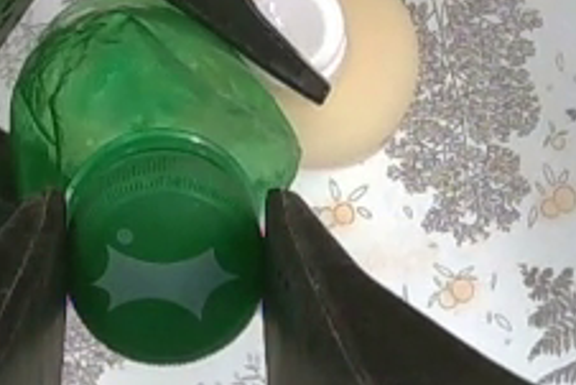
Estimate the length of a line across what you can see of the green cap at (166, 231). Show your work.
Actual span ≈ 3.2 cm
Edge pixels: (166, 133), (166, 363)
Apparent span = 363 − 133 = 230 px
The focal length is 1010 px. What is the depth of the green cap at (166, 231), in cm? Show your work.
Depth = focal length × actual span / apparent span = 1010 × 3.2 / 230 = 14.1 cm
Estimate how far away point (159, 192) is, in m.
0.136
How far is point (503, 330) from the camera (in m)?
0.437
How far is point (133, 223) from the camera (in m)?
0.136
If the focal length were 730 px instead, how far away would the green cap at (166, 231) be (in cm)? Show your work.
Depth = focal length × actual span / apparent span = 730 × 3.2 / 230 = 10.2 cm
